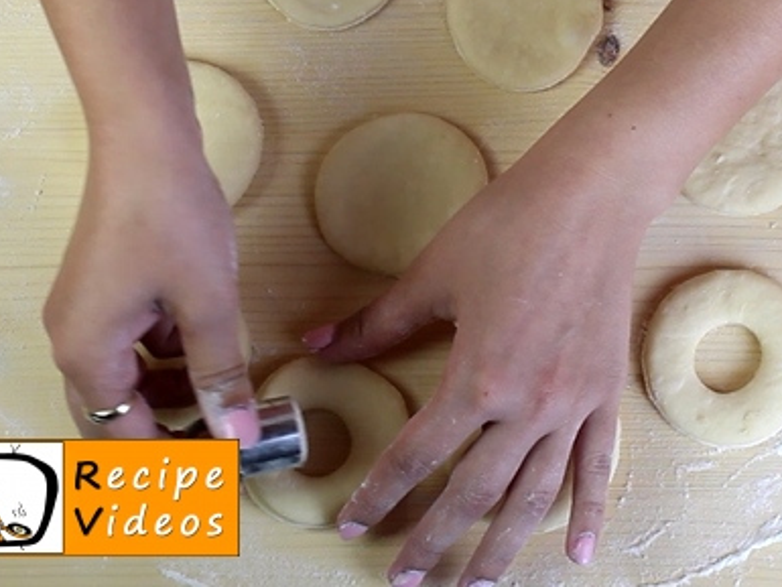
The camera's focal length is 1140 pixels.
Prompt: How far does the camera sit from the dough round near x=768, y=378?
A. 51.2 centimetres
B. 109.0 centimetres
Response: A

